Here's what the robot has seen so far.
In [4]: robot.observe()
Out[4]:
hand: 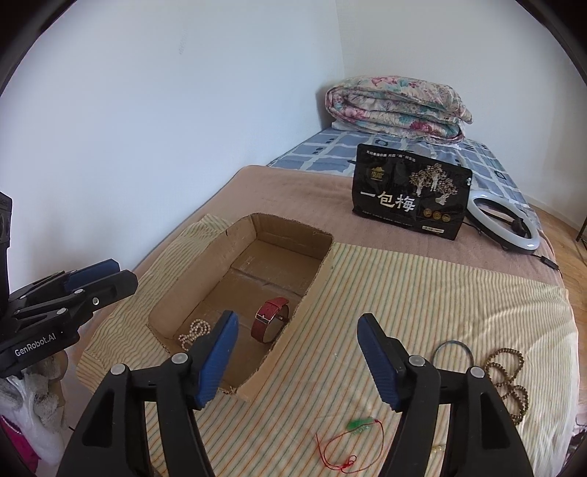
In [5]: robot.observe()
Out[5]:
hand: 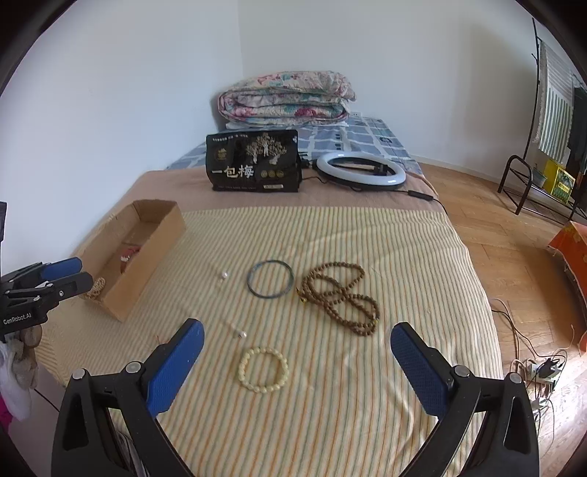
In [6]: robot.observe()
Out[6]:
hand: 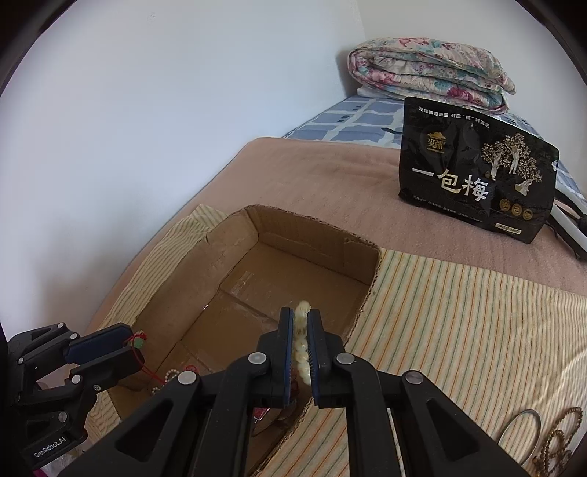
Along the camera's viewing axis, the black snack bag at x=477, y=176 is 202 mm out.
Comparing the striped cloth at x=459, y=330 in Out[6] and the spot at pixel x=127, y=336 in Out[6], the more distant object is the striped cloth at x=459, y=330 in Out[6].
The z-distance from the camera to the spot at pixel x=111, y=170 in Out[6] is 277 mm.
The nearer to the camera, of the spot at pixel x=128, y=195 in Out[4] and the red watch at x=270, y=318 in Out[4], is the red watch at x=270, y=318 in Out[4].
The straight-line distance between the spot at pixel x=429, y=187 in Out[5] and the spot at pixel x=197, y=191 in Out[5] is 659 mm.
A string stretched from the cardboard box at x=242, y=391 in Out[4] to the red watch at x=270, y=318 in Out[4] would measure 88 mm.
